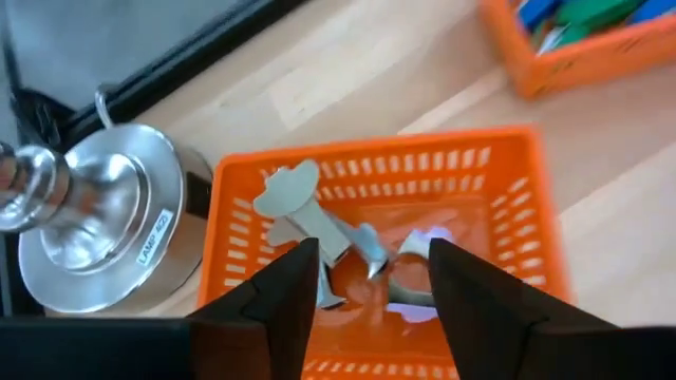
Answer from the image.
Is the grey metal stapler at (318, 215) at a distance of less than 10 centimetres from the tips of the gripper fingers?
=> Yes
